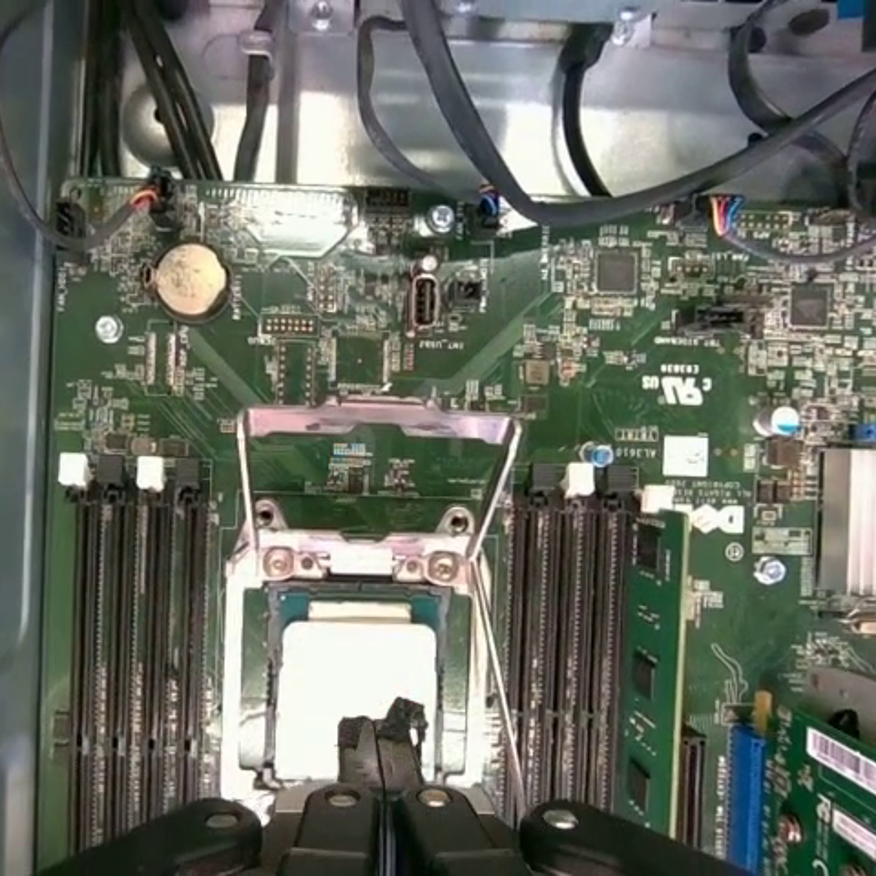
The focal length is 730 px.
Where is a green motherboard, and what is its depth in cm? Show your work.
Location: (665, 382)
Opposite edges: (49, 524), (820, 526)
Span in the image = √((820 - 49)² + (526 - 524)²) = 771 px
Physical span ≈ 22.7 cm
Depth = focal length · physical span / span in the image = 730 · 22.7 / 771 = 21.5 cm
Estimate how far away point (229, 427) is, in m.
0.210
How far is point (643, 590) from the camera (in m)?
0.198
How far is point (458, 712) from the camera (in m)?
0.209
